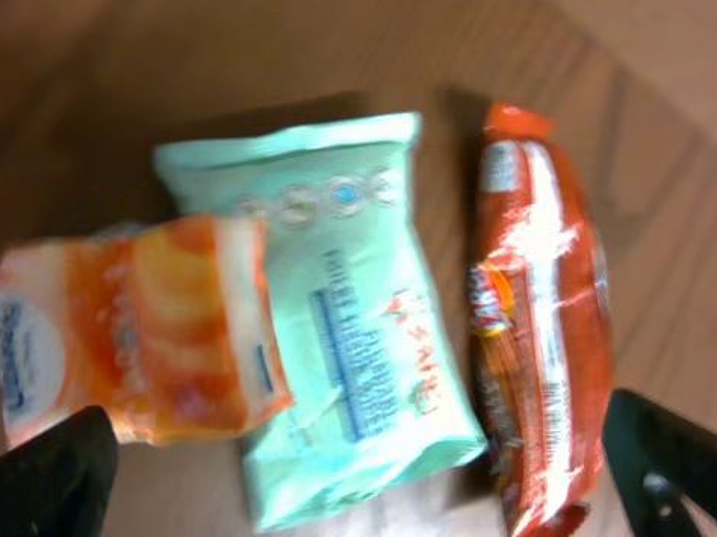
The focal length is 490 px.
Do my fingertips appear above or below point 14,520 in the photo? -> above
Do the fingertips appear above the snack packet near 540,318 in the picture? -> no
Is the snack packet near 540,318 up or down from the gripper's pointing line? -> down
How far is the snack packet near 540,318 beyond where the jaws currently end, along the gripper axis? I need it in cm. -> 9.6 cm
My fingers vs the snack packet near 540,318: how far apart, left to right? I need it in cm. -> 7.5 cm to the right
